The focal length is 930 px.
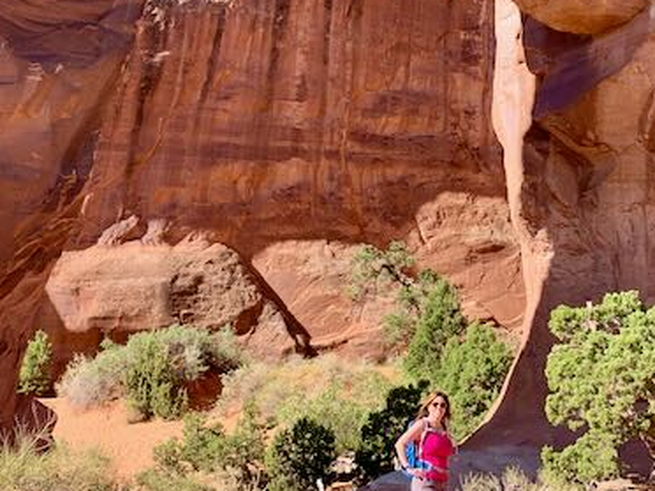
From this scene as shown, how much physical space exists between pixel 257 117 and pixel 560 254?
10.3m

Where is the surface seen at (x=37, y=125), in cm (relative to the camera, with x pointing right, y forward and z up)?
(-183, 599, 76)

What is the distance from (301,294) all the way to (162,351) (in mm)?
4394

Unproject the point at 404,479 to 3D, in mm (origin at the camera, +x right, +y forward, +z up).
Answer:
(916, 11185, -2775)

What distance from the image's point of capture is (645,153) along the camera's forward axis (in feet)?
37.0

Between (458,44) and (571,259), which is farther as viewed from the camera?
(458,44)

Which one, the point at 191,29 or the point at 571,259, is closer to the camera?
the point at 571,259

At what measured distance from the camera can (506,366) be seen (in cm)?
1348

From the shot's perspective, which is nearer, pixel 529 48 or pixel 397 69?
pixel 529 48

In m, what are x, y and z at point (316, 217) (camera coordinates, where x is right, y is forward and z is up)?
(-0.25, 21.18, 0.64)

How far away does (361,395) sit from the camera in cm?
1590

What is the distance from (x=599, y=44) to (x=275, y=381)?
8.53 metres

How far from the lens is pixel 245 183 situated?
818 inches

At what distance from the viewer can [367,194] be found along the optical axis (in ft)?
69.8

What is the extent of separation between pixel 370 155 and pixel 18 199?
1562 centimetres

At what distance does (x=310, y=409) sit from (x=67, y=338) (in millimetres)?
8174

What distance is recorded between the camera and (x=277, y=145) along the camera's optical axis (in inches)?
817

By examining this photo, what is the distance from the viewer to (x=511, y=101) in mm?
13503

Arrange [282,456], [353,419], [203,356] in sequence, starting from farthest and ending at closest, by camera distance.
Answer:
[203,356] > [353,419] > [282,456]

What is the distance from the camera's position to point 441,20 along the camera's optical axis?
68.5 ft

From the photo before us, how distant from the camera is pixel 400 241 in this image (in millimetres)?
21037

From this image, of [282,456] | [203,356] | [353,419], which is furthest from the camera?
[203,356]

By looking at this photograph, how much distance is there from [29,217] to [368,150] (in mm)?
15571
